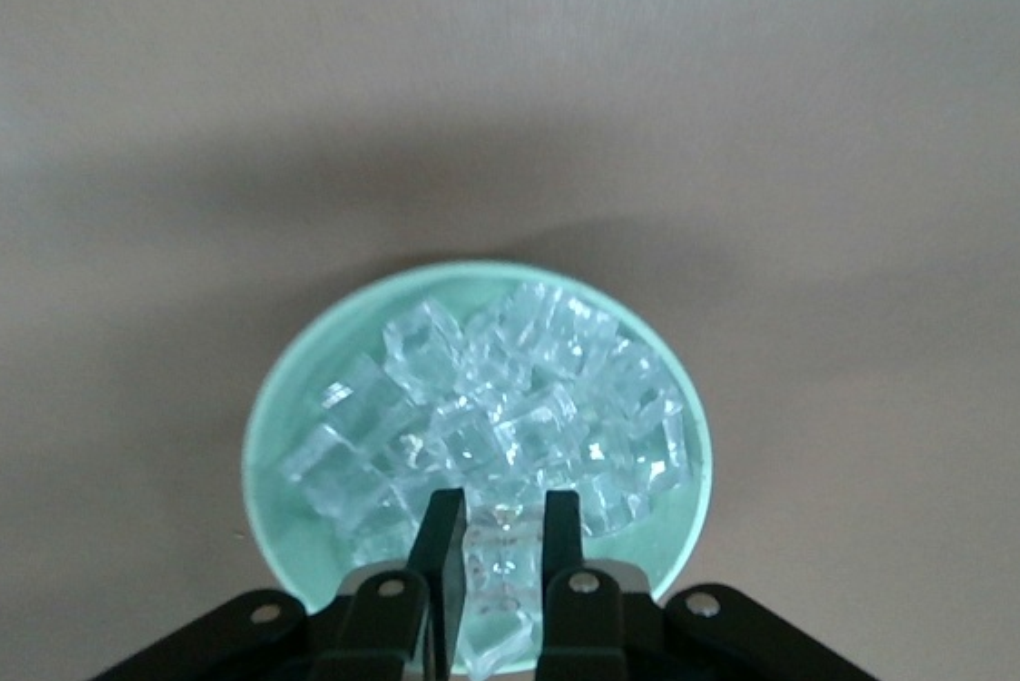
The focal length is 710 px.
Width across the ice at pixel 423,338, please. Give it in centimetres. ~2.4 centimetres.
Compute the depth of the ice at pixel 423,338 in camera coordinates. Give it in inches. ~8.2 inches.
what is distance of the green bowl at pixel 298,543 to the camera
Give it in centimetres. ~20.9 centimetres.
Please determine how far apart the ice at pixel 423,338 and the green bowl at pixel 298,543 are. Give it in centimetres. ~7.3 centimetres.
